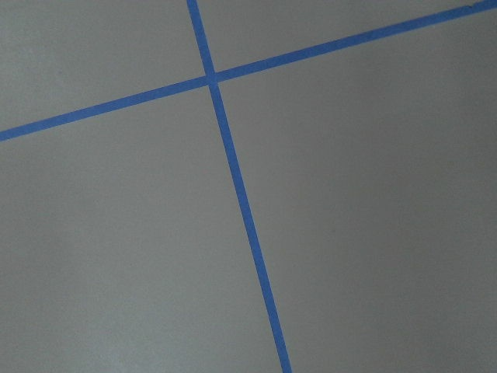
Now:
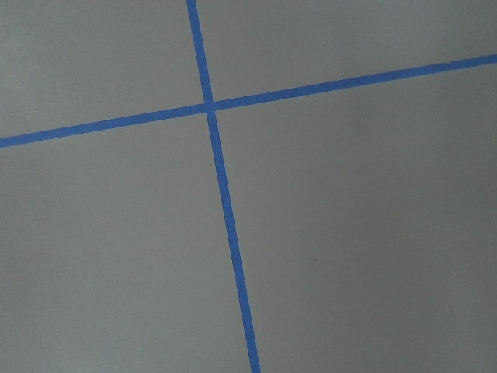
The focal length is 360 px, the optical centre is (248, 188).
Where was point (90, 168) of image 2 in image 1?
[96, 153]
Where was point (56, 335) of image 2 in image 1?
[82, 318]
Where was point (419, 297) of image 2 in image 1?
[445, 261]
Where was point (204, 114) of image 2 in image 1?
[207, 87]
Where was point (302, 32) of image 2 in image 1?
out of view
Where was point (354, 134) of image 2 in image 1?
[368, 95]
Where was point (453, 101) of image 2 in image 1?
[477, 48]
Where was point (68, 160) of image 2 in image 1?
[74, 147]
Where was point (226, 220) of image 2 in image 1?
[238, 196]
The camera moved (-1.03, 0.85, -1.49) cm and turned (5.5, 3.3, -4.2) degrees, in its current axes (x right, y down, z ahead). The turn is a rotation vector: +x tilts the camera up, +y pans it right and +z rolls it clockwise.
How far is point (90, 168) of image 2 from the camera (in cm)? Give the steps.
Same point in image 1: (96, 153)
Lens distortion: small
With the camera's turn undone = (96, 153) rotated by (-5.5, -3.3, 4.2) degrees = (74, 175)
Disparity in x = 74 - 90 = -16 px
Pixels from centre = 74 - 248 = -174 px
Depth = (focal length * move right - pixels from centre * move ahead) / disparity = (360 * (-1.03) - (-174) * (-1.49)) / (-16) = (-370.8 - 259.26) / (-16) = -630.06 / (-16) = 39.4 cm
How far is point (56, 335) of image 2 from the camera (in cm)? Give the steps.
Same point in image 1: (82, 318)
Lens distortion: small
With the camera's turn undone = (82, 318) rotated by (-5.5, -3.3, 4.2) degrees = (38, 349)
Disparity in x = 38 - 56 = -18 px
Pixels from centre = 38 - 248 = -210 px
Depth = (focal length * move right - pixels from centre * move ahead) / disparity = (360 * (-1.03) - (-210) * (-1.49)) / (-18) = (-370.8 - 312.9) / (-18) = -683.7 / (-18) = 38.0 cm
